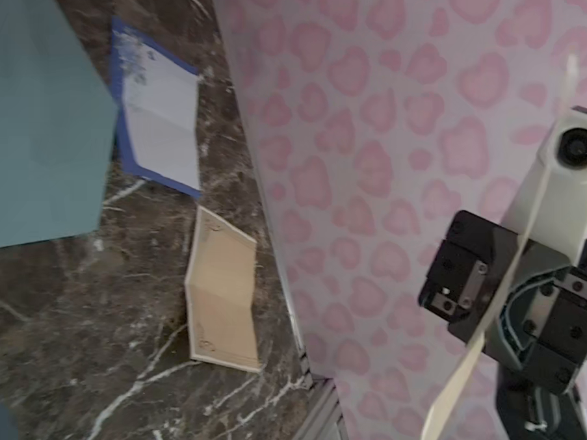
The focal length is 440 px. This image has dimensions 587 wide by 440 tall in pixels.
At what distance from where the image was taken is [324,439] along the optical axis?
2.482ft

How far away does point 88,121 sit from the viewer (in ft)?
1.448

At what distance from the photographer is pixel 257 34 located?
749mm

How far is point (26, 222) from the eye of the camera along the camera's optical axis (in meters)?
0.392

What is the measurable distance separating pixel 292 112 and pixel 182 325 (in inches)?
15.20

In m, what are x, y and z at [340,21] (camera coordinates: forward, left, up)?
(0.679, -0.076, 0.286)

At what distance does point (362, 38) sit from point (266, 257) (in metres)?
0.349

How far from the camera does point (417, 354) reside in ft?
2.428

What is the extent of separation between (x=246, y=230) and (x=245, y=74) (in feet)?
0.908

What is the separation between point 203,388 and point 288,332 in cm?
20.3

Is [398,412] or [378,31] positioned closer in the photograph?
[378,31]

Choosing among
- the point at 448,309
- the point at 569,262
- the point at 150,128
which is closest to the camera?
the point at 569,262

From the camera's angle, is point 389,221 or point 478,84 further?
point 389,221

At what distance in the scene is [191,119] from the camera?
58.7 cm

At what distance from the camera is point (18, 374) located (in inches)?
14.74

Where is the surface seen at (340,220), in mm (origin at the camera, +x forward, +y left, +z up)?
(754, -85, -1)

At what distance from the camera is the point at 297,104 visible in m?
0.744

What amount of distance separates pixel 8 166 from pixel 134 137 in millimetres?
139

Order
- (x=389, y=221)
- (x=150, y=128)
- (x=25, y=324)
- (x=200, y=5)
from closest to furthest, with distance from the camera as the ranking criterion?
(x=25, y=324), (x=150, y=128), (x=200, y=5), (x=389, y=221)

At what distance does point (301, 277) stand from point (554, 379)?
1.986 feet

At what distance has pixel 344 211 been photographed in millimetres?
748

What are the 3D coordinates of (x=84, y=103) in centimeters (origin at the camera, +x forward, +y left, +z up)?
(44.3, 19.2, 10.2)

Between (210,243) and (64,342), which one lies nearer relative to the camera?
(64,342)
